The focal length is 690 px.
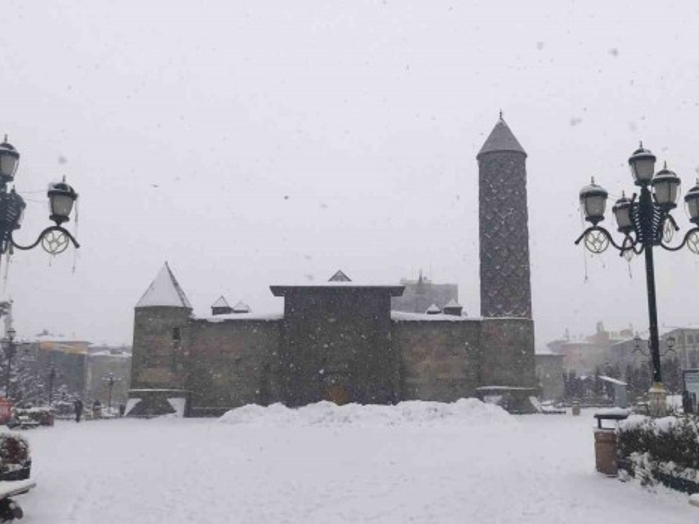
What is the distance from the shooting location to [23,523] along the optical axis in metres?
8.29

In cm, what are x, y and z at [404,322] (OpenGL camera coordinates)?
(276, -301, -3384)

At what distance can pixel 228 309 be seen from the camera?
43020mm

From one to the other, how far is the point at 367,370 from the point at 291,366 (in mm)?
3649

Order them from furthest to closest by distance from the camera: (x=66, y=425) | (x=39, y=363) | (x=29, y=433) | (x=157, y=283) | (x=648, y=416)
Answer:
(x=39, y=363) > (x=157, y=283) > (x=66, y=425) > (x=29, y=433) > (x=648, y=416)

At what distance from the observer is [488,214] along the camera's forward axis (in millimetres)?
35181

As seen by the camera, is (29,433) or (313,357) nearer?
(29,433)

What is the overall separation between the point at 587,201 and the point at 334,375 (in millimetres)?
22442

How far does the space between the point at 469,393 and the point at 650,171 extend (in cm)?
2326

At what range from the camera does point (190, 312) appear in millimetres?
35065

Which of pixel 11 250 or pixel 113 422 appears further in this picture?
pixel 113 422

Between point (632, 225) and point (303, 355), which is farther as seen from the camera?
point (303, 355)

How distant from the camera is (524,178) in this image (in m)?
35.5

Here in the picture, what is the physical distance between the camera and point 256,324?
3400cm

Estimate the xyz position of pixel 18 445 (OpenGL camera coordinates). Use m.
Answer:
(-4.91, -2.73, -10.48)

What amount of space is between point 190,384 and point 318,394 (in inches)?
248

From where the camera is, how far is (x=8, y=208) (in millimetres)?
11526

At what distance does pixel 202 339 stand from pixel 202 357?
0.88 m

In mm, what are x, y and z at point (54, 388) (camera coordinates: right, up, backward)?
(-31978, -13759, -76415)

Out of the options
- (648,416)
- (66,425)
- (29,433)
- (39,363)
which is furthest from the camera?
(39,363)

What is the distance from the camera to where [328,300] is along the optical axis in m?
33.4

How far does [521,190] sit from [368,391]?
1301 centimetres

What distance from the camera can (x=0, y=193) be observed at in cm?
1165
